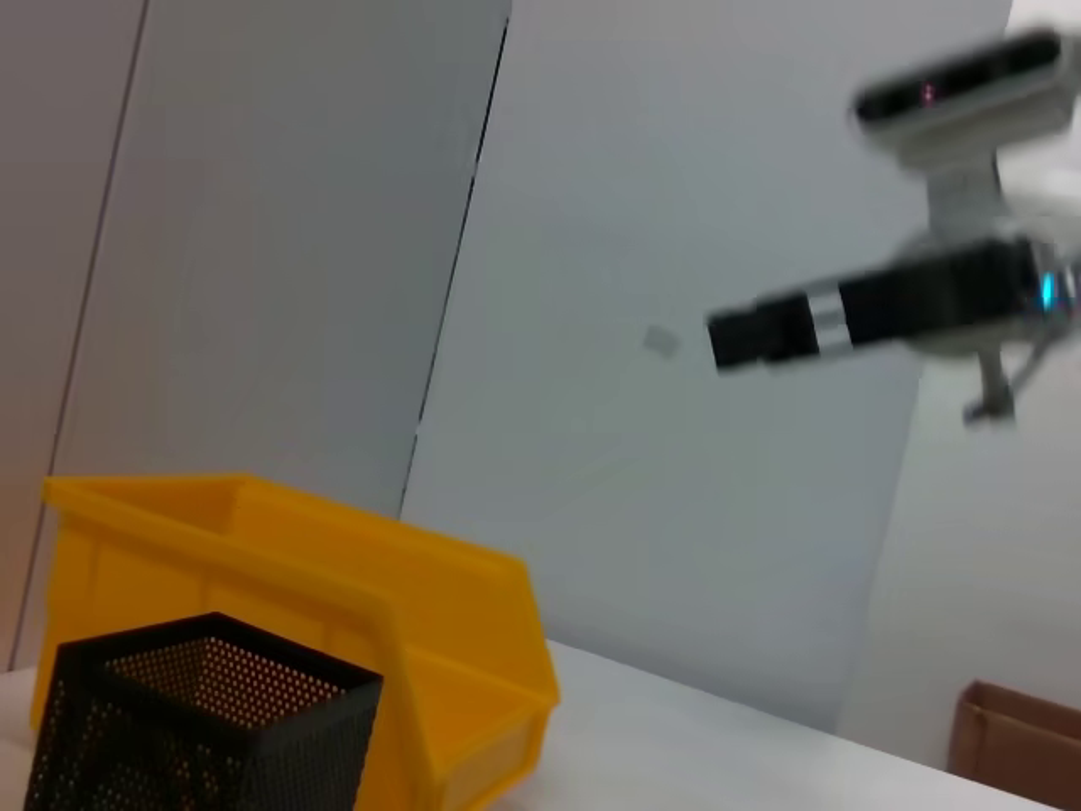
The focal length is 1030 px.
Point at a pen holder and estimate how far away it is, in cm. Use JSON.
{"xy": [205, 718], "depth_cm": 28.0}
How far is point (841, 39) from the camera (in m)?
0.846
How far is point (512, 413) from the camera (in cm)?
91.8
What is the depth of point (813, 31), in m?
0.853
